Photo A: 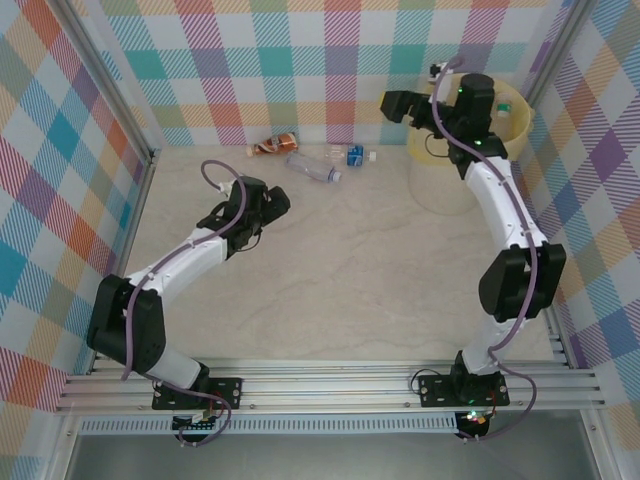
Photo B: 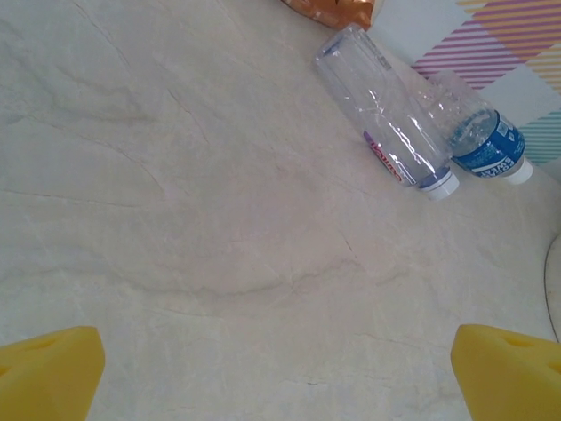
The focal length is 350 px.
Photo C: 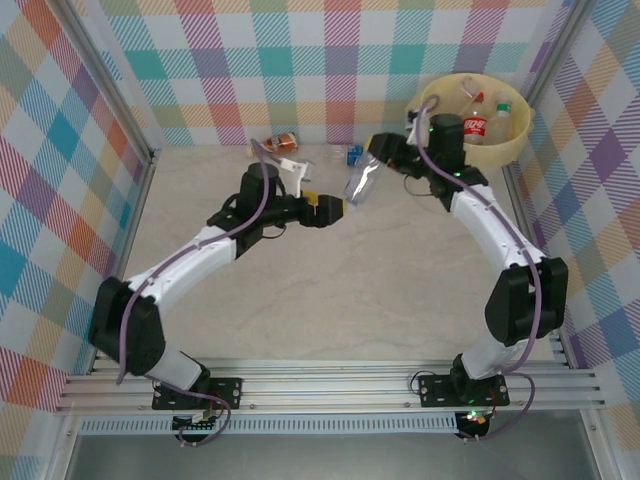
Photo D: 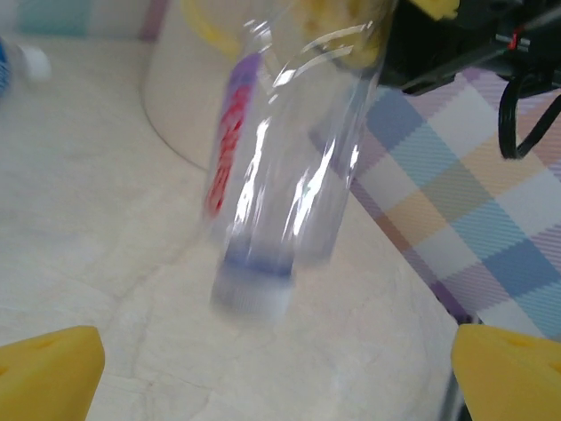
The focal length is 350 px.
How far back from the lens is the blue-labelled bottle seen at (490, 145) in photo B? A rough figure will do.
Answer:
That's 36 centimetres.
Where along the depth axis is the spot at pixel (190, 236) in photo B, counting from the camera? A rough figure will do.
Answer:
Roughly 24 centimetres from the viewpoint.
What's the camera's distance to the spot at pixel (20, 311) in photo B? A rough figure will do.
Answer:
I'd say 19 centimetres.
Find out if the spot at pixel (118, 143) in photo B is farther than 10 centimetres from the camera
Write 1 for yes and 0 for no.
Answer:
1
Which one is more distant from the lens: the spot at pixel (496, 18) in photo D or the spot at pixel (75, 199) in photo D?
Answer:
the spot at pixel (75, 199) in photo D
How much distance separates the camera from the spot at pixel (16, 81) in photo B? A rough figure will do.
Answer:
I'd say 22 centimetres.
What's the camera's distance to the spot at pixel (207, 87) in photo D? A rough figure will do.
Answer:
38 centimetres from the camera.
